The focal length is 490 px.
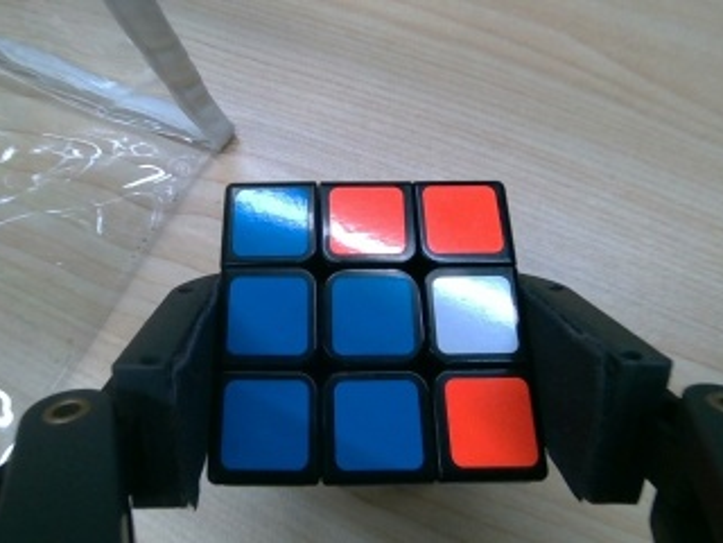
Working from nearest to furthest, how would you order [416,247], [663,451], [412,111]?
[663,451] → [416,247] → [412,111]

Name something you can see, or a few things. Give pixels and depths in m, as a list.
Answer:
- scrambled puzzle cube (369, 333): 0.088 m

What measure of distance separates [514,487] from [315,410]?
0.084m

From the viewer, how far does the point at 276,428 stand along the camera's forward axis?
8.1 centimetres

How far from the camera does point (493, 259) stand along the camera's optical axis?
9.3 centimetres

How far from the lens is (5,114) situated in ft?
0.570

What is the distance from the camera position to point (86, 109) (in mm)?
175

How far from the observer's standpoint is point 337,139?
17.4cm

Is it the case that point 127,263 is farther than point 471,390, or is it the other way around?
point 127,263

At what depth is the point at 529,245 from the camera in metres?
0.163

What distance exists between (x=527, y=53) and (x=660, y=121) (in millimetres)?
52

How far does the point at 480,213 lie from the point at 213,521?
11.0 cm

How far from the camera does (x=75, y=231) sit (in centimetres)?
16.0

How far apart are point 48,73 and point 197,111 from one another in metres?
0.078

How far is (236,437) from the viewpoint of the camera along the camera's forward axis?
0.080m

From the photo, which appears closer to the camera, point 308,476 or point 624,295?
point 308,476

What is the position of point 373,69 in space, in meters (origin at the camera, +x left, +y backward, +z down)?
(-0.004, -0.185, -0.076)

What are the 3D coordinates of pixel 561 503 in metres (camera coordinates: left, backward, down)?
(-0.055, -0.139, 0.064)
